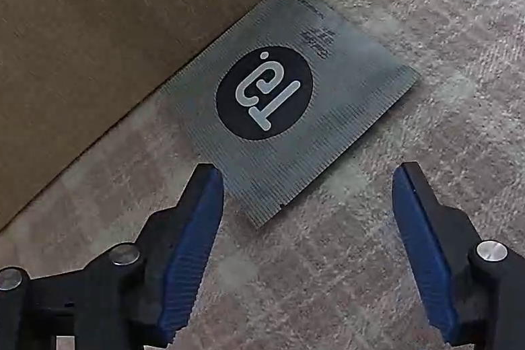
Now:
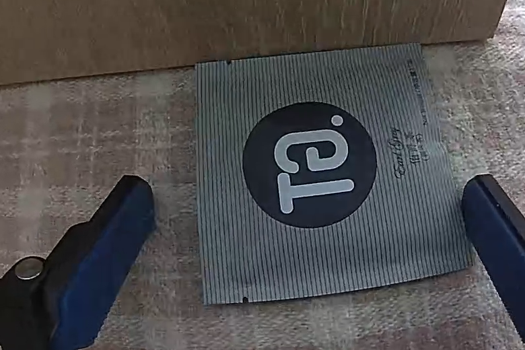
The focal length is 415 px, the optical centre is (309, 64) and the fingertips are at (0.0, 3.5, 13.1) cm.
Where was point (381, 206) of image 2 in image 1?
[327, 81]
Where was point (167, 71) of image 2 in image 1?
[149, 96]
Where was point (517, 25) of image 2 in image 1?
out of view
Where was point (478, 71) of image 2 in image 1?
out of view
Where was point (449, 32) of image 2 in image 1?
out of view
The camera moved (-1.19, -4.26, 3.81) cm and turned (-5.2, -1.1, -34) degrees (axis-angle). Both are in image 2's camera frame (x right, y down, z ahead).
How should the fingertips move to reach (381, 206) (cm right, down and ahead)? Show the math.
Same point in image 1: (327, 81)
Lens distortion: small
Without the rotation = (327, 81) rotated by (5.2, 1.1, 34) degrees = (333, 55)
Disparity in y = 55 − 206 = -151 px
Pixels from centre = 55 − 64 = -9 px
Depth = (focal length × move down − pixels from centre × move ahead) / disparity = (415 × (-4.26) − (-9) × 3.81) / (-151) = (-1767.9 − (-34.29)) / (-151) = -1733.61 / (-151) = 11.5 cm
Right of the camera ≈ 2.1 cm
Down from the camera ≈ 4.1 cm
From the fingertips = (right, down, depth) − fingertips = (2.1, 4.1, 11.5) − (0.0, 3.5, 13.1) = (2.1, 0.6, -1.6) cm
Would the fingertips close on that exact spot? maybe
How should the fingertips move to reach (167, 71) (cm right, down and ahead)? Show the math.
Same point in image 1: (149, 96)
Lens distortion: small
Without the rotation = (149, 96) rotated by (5.2, 1.1, 34) degrees = (177, -32)
Disparity in y = -32 − 71 = -103 px
Pixels from centre = -32 − 64 = -96 px
Depth = (focal length × move down − pixels from centre × move ahead) / disparity = (415 × (-4.26) − (-96) × 3.81) / (-103) = (-1767.9 − (-365.76)) / (-103) = -1402.14 / (-103) = 13.6 cm
Right of the camera = (x − centre x) × depth / focal length = (167 − 309) × 13.6 / 415 = -4.7 cm
Down from the camera = (y − centre y) × depth / focal length = (71 − 64) × 13.6 / 415 = 0.2 cm
From the fingertips = (right, down, depth) − fingertips = (-4.7, 0.2, 13.6) − (0.0, 3.5, 13.1) = (-4.7, -3.3, 0.5) cm
Would the fingertips close on that exact spot? no
